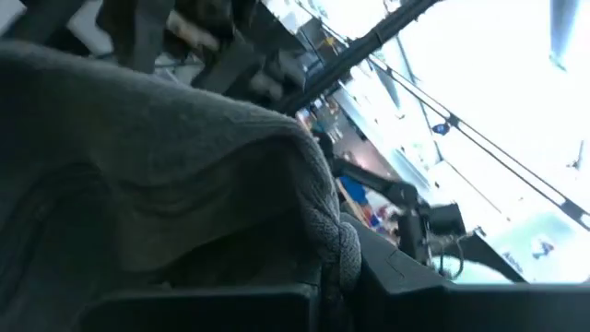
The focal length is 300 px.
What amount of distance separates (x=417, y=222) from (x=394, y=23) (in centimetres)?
42.1

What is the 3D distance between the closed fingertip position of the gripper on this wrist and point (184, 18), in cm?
18.3

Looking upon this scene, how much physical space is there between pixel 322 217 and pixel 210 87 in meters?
0.178

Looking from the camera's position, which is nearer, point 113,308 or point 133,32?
point 113,308

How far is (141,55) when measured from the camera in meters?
0.180

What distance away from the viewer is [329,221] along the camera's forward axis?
8.3 centimetres

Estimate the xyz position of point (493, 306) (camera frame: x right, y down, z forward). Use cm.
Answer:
(2.3, 1.6, 3.4)

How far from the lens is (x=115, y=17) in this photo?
180 mm

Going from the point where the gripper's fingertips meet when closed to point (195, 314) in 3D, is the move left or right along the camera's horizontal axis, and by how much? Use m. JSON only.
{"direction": "left", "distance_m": 0.022}

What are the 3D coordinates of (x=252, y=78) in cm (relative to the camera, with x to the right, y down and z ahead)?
(-3.6, -7.2, 24.0)

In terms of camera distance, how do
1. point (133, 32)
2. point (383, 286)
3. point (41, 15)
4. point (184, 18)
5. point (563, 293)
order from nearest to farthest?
point (563, 293)
point (383, 286)
point (133, 32)
point (184, 18)
point (41, 15)

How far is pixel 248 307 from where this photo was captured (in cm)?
3.5

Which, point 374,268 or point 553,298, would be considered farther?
point 374,268

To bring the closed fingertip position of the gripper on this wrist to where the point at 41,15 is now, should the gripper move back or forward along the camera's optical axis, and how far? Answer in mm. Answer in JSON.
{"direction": "forward", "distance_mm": 322}

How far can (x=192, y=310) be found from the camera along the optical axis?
0.035 metres

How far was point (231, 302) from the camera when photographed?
35mm

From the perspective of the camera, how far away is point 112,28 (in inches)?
7.23

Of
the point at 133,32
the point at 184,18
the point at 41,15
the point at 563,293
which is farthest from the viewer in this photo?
the point at 41,15

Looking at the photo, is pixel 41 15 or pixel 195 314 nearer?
pixel 195 314

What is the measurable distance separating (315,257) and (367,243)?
14mm

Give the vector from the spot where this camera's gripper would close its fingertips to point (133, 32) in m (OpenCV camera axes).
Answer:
(-0.108, -0.101, 0.067)

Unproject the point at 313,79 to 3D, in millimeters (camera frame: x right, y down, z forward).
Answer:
(33, -178, 594)

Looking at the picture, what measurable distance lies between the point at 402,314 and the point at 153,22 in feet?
0.670

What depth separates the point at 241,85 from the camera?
23.9cm

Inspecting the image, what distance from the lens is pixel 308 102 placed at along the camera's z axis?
0.614 meters

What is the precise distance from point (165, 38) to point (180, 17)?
0.061ft
